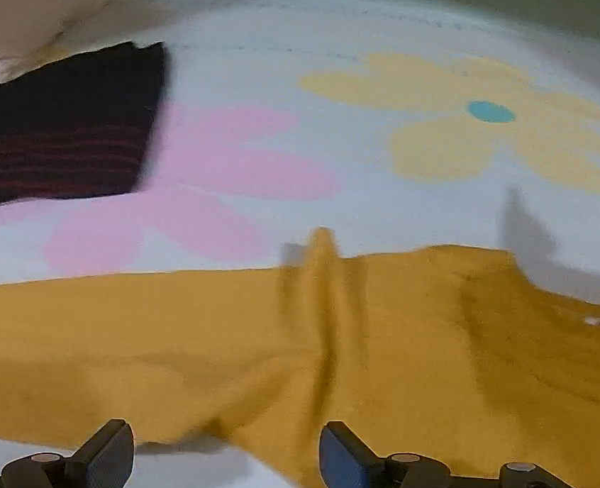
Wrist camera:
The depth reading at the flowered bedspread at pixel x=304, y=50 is 54 centimetres.
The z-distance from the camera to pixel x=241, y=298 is 29 centimetres.
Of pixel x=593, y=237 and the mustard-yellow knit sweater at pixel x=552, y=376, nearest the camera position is the mustard-yellow knit sweater at pixel x=552, y=376.
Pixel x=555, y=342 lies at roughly 28 centimetres from the camera.
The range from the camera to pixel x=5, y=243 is 33 centimetres.
